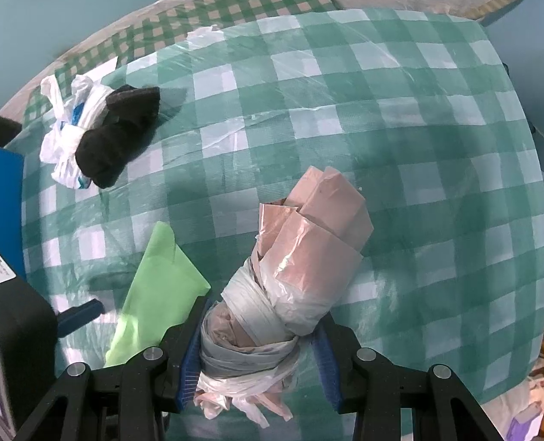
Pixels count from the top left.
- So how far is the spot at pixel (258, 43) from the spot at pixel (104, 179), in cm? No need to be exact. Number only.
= 17
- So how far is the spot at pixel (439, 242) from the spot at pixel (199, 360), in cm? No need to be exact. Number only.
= 17
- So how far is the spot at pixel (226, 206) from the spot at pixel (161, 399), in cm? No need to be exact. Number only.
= 14
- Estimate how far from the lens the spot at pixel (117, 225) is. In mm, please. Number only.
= 194
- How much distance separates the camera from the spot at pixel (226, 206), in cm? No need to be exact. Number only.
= 19
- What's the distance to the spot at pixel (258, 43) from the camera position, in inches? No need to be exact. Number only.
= 8
